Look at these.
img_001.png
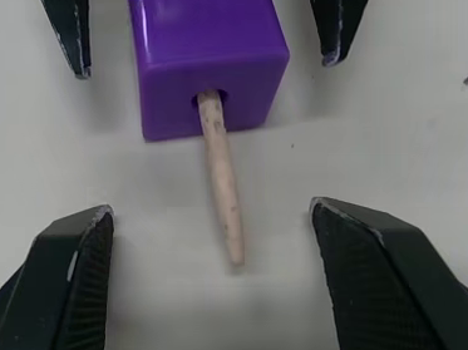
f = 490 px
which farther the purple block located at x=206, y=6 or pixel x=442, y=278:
purple block located at x=206, y=6
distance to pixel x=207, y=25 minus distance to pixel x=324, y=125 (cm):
-2.1
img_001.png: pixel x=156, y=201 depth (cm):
10.4
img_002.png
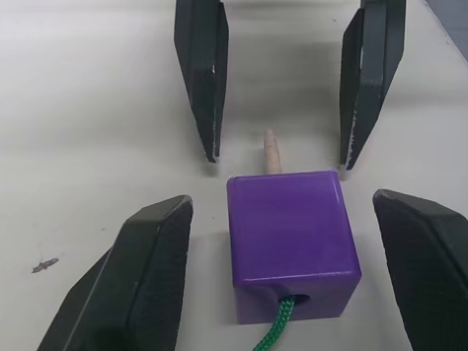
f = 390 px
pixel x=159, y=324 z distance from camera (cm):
7.0
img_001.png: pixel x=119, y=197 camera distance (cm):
10.3
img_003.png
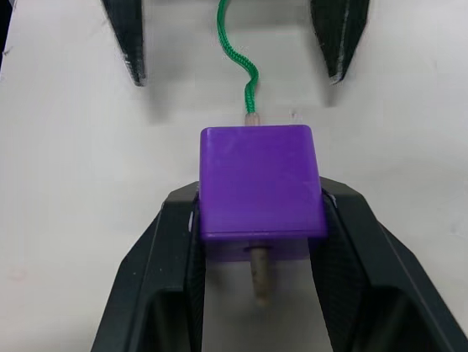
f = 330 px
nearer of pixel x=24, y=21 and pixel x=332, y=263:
pixel x=332, y=263
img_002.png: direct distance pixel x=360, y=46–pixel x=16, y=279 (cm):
12.1
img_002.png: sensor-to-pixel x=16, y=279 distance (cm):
11.1
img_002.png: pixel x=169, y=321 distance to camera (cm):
7.4
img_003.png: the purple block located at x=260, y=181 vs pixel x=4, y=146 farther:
pixel x=4, y=146
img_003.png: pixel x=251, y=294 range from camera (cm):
8.8
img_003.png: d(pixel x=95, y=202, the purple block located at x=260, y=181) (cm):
5.6
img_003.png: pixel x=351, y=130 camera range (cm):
11.3
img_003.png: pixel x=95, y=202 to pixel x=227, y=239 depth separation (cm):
3.0
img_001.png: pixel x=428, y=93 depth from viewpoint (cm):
12.1
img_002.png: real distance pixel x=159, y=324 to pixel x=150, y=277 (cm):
1.0
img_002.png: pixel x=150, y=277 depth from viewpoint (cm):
6.6
